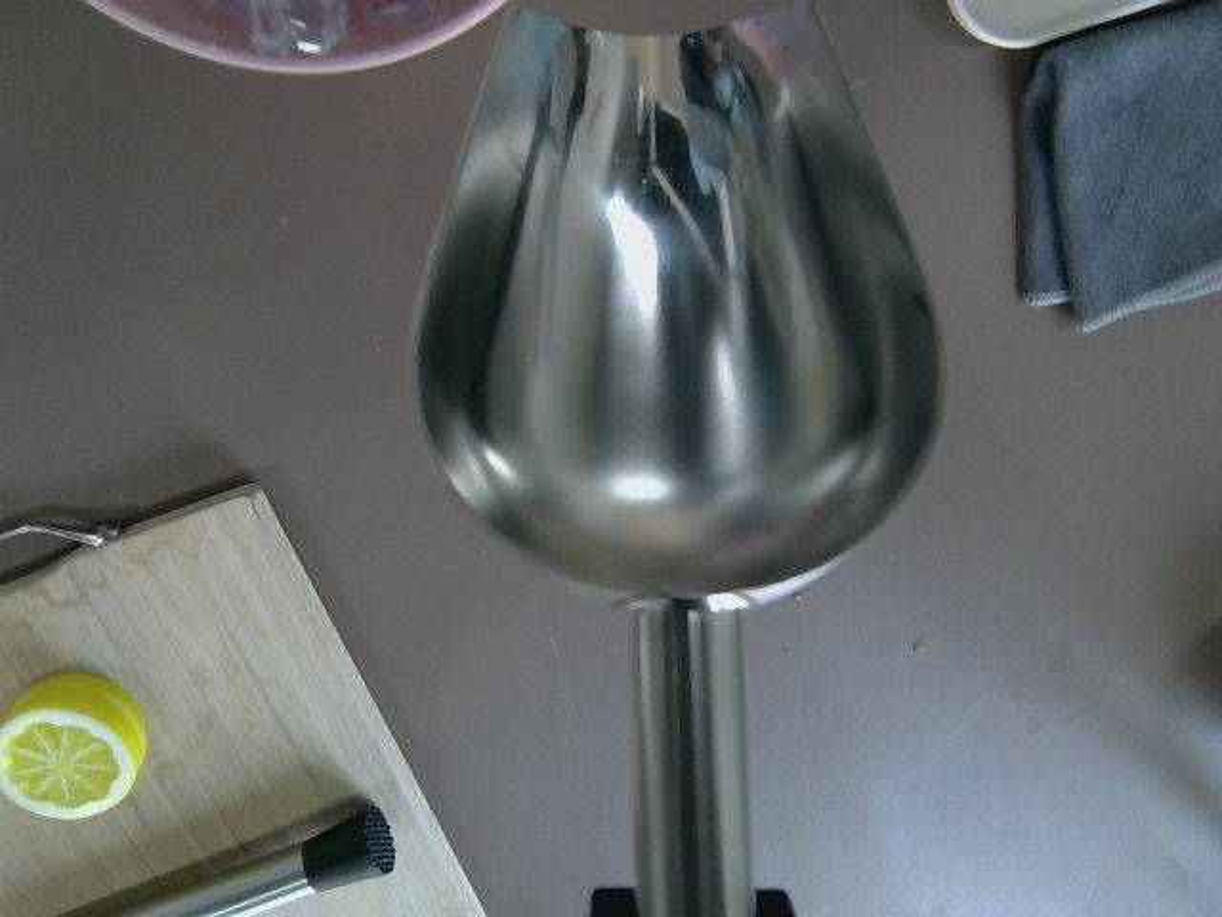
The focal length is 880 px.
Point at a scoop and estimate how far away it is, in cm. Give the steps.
Position in the image: (676, 358)
Endpoints: (436, 460), (919, 460)
Size in pixels = 919 − 436 = 483 px
Actual size ≈ 7.5 cm
Distance from the camera = focal length × actual size / size in pixels = 880 × 7.5 / 483 = 13.7 cm
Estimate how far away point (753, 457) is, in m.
0.124
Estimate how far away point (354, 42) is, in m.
0.274
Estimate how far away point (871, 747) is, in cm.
49.0
